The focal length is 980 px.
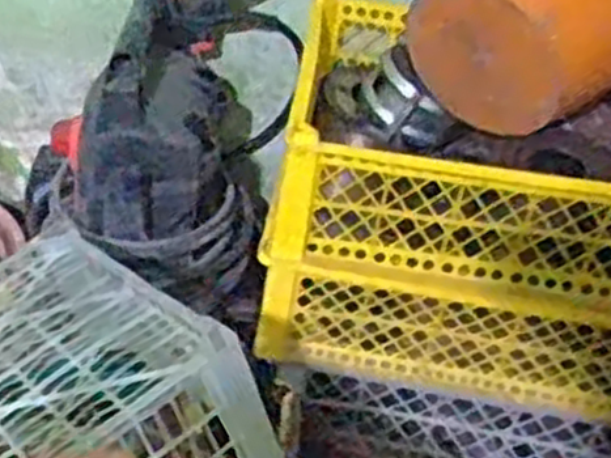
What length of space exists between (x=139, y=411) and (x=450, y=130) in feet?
1.50

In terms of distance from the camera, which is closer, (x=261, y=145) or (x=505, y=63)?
(x=505, y=63)

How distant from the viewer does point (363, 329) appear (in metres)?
1.00

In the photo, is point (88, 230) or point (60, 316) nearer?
point (60, 316)

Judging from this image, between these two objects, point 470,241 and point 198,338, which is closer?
point 198,338

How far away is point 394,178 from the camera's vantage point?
879mm

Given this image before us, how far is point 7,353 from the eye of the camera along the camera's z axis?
0.80 metres

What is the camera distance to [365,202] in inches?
35.20

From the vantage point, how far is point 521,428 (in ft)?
3.50

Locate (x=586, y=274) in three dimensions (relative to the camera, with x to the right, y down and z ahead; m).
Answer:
(0.244, 0.041, 0.909)

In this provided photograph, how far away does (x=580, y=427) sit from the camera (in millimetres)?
1050

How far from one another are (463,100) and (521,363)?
0.26 metres

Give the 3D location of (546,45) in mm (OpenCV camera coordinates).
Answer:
(201, -156, 882)

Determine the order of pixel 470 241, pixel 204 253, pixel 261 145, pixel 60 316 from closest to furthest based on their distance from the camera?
pixel 60 316, pixel 470 241, pixel 204 253, pixel 261 145

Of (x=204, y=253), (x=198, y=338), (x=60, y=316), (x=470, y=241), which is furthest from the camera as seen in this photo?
(x=204, y=253)

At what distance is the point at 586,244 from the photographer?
0.89 metres

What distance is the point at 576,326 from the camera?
0.95m

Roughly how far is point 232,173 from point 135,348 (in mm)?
388

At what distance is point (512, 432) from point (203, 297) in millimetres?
356

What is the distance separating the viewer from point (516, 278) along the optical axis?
0.92m

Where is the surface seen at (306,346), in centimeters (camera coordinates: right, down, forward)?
(0.0, 12.0, 101.3)

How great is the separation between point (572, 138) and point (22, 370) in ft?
1.74

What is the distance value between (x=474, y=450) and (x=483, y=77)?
41.0 cm
